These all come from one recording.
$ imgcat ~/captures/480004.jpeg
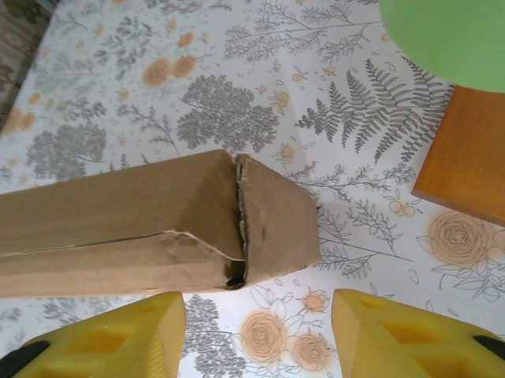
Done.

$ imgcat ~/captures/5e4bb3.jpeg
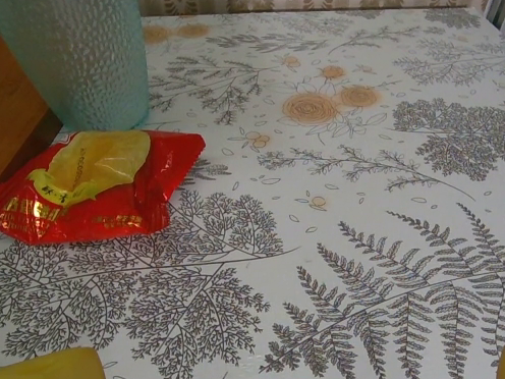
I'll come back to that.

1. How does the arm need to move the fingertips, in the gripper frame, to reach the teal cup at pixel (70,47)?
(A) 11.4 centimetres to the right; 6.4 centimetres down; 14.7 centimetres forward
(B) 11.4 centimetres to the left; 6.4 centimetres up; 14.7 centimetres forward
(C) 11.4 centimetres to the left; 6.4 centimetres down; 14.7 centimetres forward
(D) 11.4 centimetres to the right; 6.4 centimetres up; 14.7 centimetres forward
(B) 11.4 centimetres to the left; 6.4 centimetres up; 14.7 centimetres forward
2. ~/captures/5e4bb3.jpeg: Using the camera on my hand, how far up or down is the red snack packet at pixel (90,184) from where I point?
0.2 centimetres up
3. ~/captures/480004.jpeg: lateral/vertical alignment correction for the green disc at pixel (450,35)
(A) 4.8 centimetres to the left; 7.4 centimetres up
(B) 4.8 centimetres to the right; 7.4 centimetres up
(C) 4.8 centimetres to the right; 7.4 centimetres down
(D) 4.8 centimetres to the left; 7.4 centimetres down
(B) 4.8 centimetres to the right; 7.4 centimetres up
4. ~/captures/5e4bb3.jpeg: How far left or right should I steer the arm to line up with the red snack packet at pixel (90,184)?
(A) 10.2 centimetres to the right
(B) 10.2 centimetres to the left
(B) 10.2 centimetres to the left
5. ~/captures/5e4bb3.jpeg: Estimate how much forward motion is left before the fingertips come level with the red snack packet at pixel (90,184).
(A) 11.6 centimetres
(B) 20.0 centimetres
(A) 11.6 centimetres
